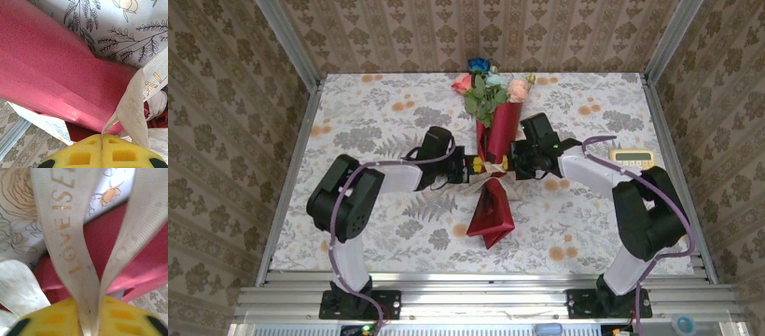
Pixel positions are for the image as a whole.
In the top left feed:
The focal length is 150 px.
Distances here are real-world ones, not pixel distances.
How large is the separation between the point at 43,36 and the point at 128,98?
6.9cm

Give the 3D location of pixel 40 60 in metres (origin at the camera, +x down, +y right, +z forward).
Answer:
(-0.015, -0.028, 0.101)

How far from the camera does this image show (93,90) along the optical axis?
0.349 feet

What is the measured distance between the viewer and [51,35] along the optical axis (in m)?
0.107

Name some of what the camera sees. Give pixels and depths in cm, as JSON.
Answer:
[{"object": "paper", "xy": [32, 64], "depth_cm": 10.0}, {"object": "ribbon", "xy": [157, 74], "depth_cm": 9.3}]

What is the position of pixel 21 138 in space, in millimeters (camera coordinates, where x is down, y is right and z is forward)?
(267, -306, 773)

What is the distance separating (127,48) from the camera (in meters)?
0.127

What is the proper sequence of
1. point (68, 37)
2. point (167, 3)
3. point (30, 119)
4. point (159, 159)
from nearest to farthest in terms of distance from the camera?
point (159, 159), point (167, 3), point (68, 37), point (30, 119)

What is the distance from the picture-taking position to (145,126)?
0.089 meters

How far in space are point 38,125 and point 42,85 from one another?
0.642 meters

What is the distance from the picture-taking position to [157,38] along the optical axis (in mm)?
106

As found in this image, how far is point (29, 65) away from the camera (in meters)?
0.100

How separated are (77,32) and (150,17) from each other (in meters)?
0.071

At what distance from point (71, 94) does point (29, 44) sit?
4.2 centimetres

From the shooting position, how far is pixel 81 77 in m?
0.105

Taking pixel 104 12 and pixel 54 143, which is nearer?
pixel 104 12

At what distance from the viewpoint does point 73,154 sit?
0.071 meters

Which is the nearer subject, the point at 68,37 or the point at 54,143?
the point at 68,37
